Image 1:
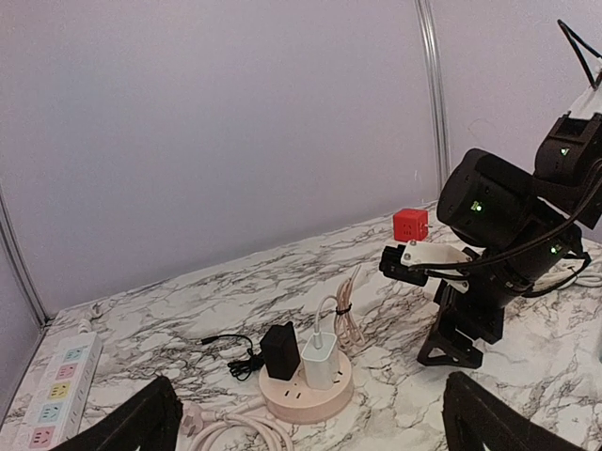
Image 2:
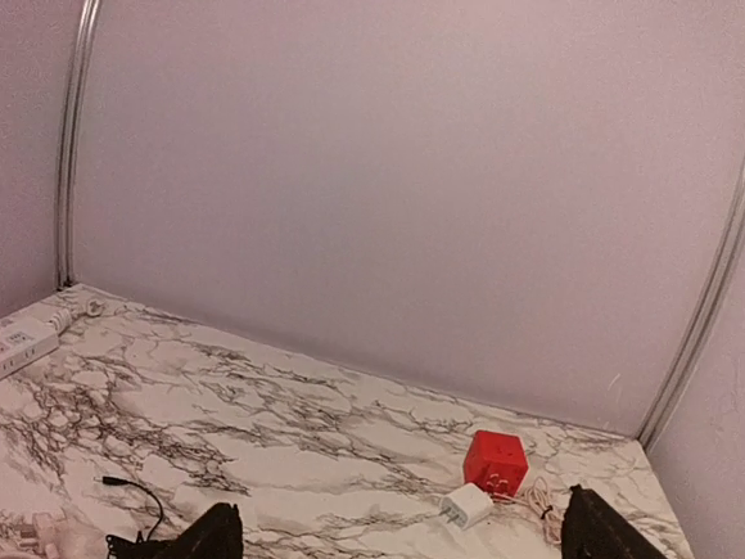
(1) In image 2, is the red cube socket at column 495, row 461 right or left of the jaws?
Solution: right
